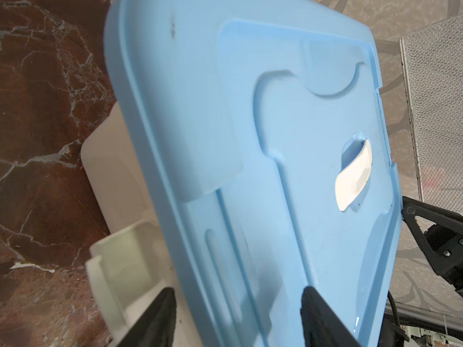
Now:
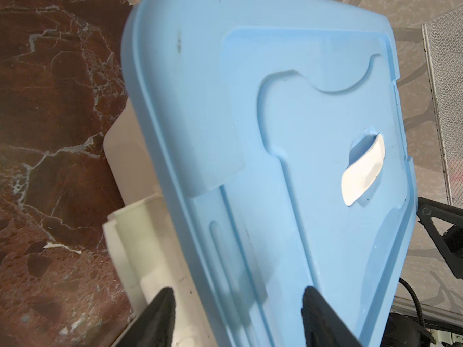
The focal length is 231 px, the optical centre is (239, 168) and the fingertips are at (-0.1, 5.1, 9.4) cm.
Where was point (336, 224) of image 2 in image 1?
[331, 229]
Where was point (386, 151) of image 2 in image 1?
[373, 157]
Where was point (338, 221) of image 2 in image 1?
[333, 226]
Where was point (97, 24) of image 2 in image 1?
[74, 23]
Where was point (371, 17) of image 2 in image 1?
[356, 25]
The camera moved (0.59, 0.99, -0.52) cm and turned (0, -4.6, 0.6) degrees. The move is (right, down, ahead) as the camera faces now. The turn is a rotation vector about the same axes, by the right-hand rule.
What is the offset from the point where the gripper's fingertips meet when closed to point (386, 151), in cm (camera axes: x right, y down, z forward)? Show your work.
Same point in image 1: (373, 157)
Lens distortion: small, but non-square pixels can throw off triangulation
Estimated depth ≈ 23.1 cm
Right of the camera = (x - centre x) * depth / focal length = (386 - 239) * 23.1 / 231 = 14.7 cm
Down from the camera = (y - centre y) * depth / focal length = (151 - 168) * 23.1 / 231 = -1.7 cm
Offset = (right, down, depth) - fingertips = (14.7, -1.7, 23.1) - (-0.1, 5.1, 9.4) = (14.8, -6.8, 13.7) cm
If I closed now, would that point be between the fingertips? no
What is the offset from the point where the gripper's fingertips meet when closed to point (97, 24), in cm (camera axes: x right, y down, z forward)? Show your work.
Same point in image 1: (74, 23)
Lens distortion: small
Without the rotation = (74, 23) rotated by (0, 4.6, -0.6) degrees = (99, 32)
Shift in y = 32 - 24 = 8 px, too small to triangulate
Estimated depth ≈ 22.3 cm
Right of the camera ≈ -13.8 cm
Down from the camera ≈ -13.1 cm
Offset = (right, down, depth) - fingertips = (-13.8, -13.1, 22.3) - (-0.1, 5.1, 9.4) = (-13.7, -18.2, 12.9) cm
If I closed now, would that point be between the fingertips? no
